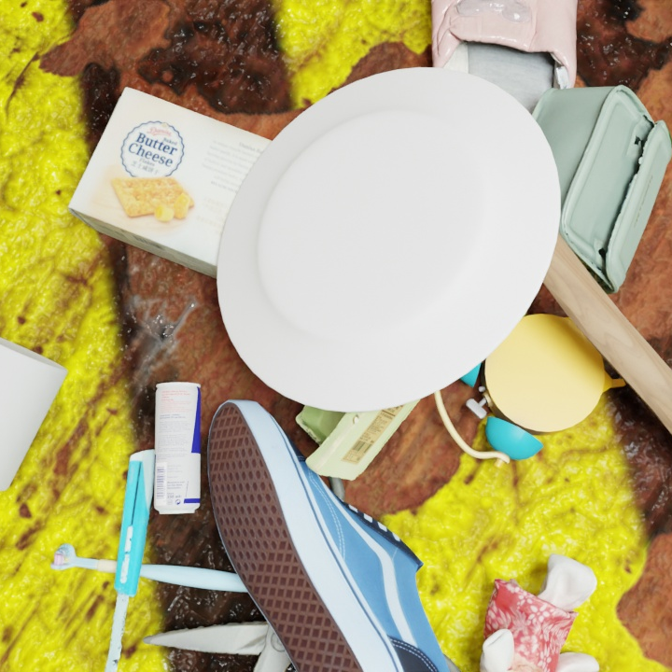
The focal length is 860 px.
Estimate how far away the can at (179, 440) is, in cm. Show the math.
Opposite edges: (177, 382), (176, 514)
True size ≈ 9.7 cm
Size in pixels = √((177 − 176)² + (514 − 382)²) = 132 px
Distance from the camera = focal length × true size ÷ size in pixels = 860 × 9.7 ÷ 132 = 63.2 cm
